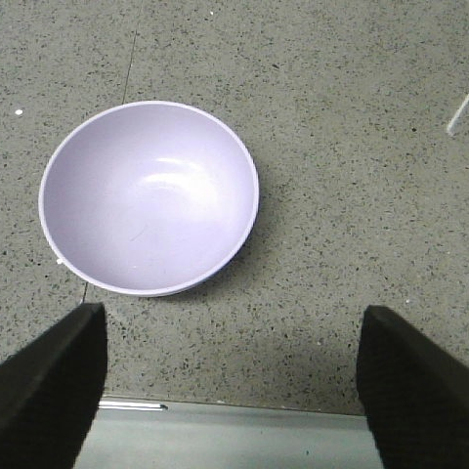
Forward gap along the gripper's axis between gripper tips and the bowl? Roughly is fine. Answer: 227 mm
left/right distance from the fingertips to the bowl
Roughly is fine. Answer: 59 mm left
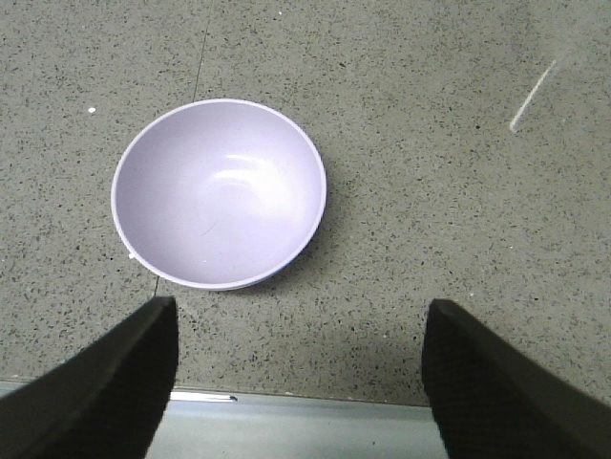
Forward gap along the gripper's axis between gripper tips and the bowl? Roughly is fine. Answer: 230 mm
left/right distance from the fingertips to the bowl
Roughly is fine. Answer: 59 mm left
